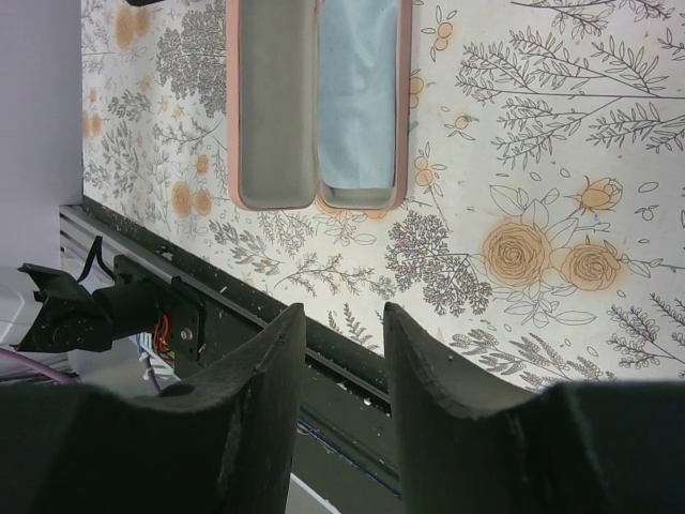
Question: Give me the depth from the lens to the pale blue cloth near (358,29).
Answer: 28.8 cm

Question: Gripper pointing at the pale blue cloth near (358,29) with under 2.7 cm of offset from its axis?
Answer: yep

